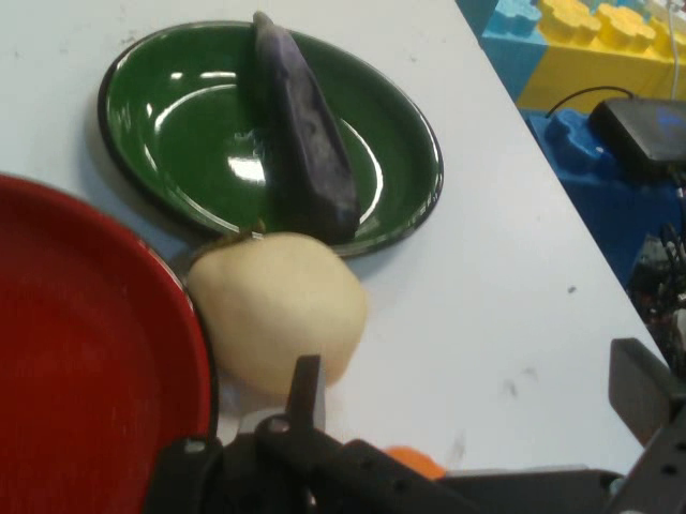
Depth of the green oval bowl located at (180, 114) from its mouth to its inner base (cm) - 3.1 cm
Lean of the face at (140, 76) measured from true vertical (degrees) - 36°
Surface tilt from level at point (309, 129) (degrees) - 6°
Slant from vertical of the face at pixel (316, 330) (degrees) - 56°
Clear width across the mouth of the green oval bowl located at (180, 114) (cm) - 21.0 cm
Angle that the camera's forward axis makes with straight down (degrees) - 44°
